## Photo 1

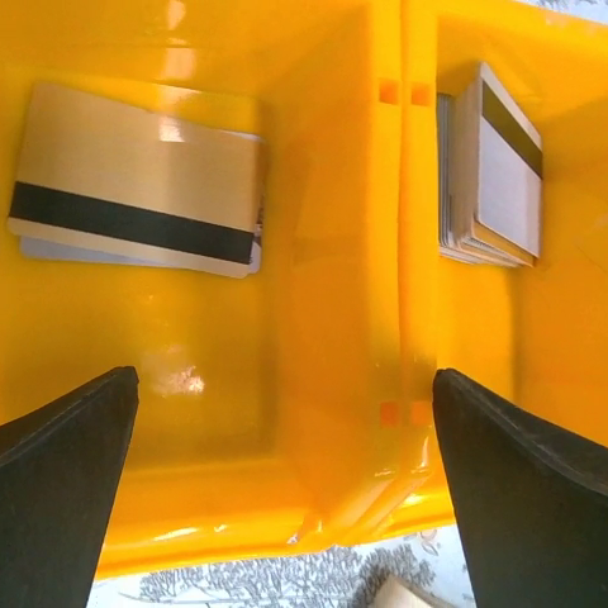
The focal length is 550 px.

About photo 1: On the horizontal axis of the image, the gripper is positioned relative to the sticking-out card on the right.
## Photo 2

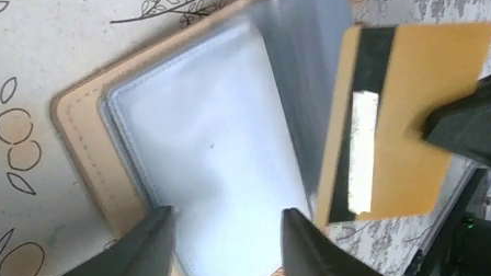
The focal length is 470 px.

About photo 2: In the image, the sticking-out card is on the right.
